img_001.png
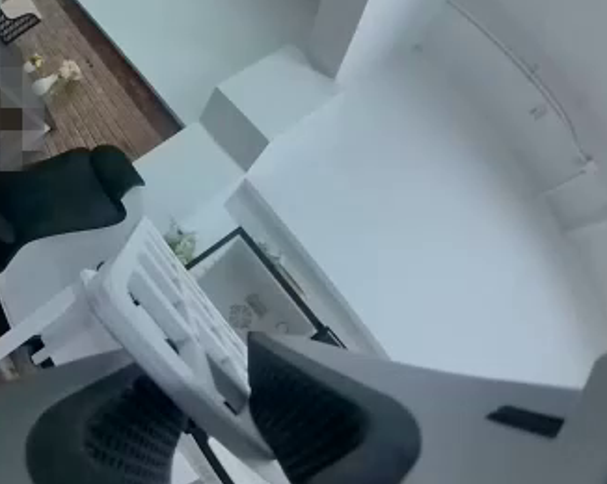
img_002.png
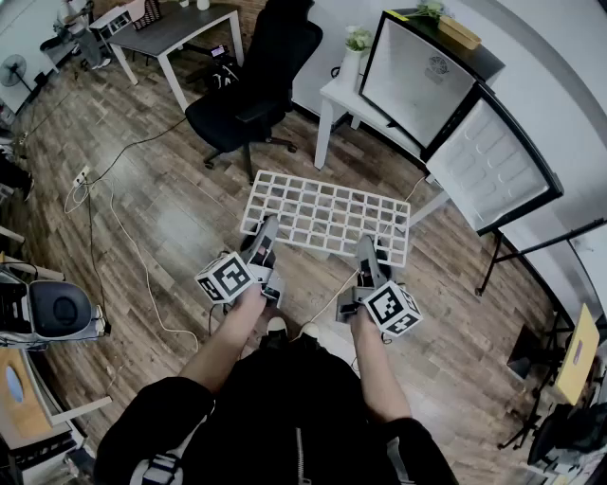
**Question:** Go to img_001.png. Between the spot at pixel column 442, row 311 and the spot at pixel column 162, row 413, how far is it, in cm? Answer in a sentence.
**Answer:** The actual distance between the spot at pixel column 162, row 413 and the spot at pixel column 442, row 311 is close to 147.2cm.

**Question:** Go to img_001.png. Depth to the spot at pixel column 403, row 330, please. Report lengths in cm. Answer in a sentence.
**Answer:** The picture puts the spot at pixel column 403, row 330 at a depth of 128.6cm.

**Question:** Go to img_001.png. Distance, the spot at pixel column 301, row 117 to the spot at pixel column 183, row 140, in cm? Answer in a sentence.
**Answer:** The distance from the spot at pixel column 301, row 117 to the spot at pixel column 183, row 140 is 57.0cm.

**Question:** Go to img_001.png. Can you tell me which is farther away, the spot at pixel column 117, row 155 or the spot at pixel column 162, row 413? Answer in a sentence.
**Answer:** Ranking the spot at pixel column 117, row 155 and the spot at pixel column 162, row 413 by depth, the farther comes out as the spot at pixel column 117, row 155.

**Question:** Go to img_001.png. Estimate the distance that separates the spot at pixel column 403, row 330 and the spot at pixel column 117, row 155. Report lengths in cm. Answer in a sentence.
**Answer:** Measured point to point, the spot at pixel column 403, row 330 and the spot at pixel column 117, row 155 are 149.6cm apart.

